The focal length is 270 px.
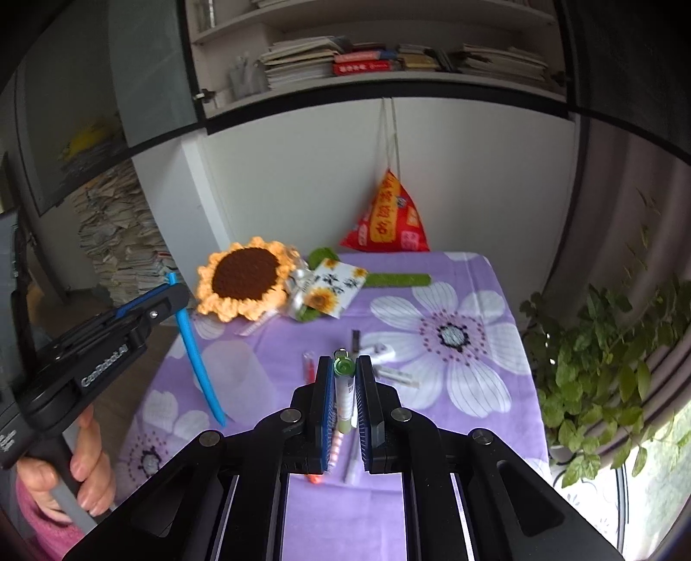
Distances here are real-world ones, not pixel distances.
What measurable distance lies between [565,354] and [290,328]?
0.527m

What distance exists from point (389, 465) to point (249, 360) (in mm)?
228

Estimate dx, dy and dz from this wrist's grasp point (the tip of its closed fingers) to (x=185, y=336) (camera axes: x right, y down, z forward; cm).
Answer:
(-12.4, -0.4, 5.2)

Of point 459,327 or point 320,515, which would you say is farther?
point 459,327

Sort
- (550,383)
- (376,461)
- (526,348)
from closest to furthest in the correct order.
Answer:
(376,461) → (550,383) → (526,348)

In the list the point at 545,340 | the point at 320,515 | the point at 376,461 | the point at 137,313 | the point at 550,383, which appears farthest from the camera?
the point at 545,340

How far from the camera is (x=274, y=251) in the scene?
1.662ft

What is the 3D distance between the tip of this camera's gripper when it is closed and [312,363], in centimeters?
24.1

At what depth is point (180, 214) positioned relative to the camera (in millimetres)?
683

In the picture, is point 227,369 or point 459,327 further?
point 459,327

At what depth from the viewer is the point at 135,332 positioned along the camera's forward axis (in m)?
0.101

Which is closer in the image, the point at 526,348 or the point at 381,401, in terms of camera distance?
the point at 381,401

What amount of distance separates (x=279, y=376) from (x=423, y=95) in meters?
0.656

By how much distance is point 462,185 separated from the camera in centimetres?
60.1

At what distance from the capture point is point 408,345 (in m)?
0.363

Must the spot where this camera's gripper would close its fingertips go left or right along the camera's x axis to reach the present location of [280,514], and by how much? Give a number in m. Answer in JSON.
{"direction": "left", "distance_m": 0.017}

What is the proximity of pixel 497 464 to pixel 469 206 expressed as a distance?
2.351 ft

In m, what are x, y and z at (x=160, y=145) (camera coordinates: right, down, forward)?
(-0.512, -0.421, 0.527)

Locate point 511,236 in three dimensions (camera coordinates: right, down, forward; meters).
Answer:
(0.504, -0.176, 0.666)

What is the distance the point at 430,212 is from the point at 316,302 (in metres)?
0.442

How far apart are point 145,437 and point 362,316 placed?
15.72 inches

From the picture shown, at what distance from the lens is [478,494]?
48mm

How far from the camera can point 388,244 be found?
56.8 cm

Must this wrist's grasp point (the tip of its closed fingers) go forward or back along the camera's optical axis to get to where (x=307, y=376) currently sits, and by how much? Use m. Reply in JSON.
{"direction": "forward", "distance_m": 0.214}

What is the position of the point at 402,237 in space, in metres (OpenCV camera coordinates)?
(0.126, -0.124, 0.547)

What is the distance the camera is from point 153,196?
64.4 centimetres

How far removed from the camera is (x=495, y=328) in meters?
0.354
